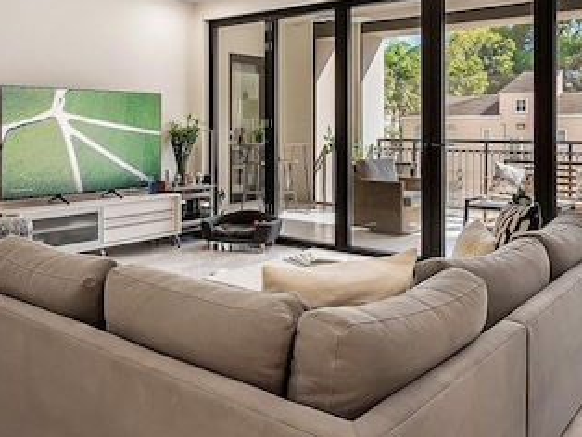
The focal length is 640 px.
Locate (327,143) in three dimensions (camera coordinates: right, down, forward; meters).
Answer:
(0.35, -0.75, 6.22)

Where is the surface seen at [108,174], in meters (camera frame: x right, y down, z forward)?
(-1.66, -0.41, 5.80)

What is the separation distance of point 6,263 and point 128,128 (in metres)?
3.79

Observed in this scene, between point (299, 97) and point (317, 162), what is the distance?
0.69 m

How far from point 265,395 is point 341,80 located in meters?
4.68

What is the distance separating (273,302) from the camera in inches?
62.5

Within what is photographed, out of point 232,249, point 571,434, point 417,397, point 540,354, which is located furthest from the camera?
point 232,249

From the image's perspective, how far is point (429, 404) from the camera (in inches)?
60.0

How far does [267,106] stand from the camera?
21.5 ft

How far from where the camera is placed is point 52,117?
5.29m

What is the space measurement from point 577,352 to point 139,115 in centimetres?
453

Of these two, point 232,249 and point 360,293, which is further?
point 232,249

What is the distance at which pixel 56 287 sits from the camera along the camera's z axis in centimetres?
209

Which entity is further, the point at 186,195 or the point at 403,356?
the point at 186,195

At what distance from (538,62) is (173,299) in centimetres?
387

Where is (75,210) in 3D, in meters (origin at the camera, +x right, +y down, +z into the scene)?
(-1.80, -0.08, 5.36)

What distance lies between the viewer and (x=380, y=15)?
558 cm

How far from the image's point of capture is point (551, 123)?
4.70 m

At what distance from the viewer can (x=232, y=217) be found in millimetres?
6392

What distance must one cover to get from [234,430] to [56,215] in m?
4.15

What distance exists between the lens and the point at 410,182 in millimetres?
5683

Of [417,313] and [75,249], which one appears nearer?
[417,313]

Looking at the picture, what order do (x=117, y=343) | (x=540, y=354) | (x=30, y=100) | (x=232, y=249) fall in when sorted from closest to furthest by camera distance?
(x=117, y=343) → (x=540, y=354) → (x=30, y=100) → (x=232, y=249)
